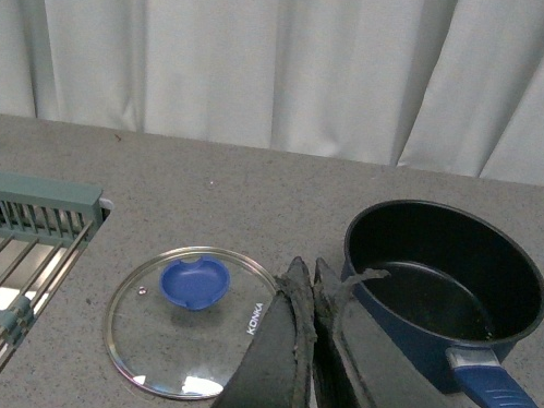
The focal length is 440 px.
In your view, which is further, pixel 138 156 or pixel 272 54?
pixel 138 156

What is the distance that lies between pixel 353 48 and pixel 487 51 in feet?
0.55

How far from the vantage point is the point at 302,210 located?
1.852 ft

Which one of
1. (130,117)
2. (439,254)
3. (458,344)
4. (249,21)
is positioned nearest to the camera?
(458,344)

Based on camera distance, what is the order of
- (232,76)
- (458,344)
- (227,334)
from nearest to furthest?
(458,344) → (227,334) → (232,76)

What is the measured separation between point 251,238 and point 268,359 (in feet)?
1.47

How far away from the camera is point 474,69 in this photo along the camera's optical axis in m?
0.56

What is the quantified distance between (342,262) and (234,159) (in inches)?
9.59

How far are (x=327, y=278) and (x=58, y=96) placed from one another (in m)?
0.70

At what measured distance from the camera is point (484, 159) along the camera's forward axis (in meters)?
0.66

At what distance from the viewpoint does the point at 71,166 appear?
607 mm

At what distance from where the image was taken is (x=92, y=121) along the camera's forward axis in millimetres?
696

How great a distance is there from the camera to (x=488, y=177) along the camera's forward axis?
2.184 feet

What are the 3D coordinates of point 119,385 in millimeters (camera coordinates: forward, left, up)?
(356, 125, -149)

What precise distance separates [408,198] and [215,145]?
0.30 meters

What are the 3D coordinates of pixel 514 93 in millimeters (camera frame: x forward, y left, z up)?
(590, -328, 150)

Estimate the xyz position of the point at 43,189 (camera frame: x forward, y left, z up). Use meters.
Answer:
(0.554, 0.296, 0.019)

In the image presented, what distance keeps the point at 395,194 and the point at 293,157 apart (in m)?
0.16

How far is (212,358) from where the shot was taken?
1.250 feet

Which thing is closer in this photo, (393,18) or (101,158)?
(393,18)

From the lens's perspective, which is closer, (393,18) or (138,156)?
(393,18)

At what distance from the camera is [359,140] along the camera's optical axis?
2.134 feet

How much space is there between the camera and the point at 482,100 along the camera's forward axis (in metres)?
0.60
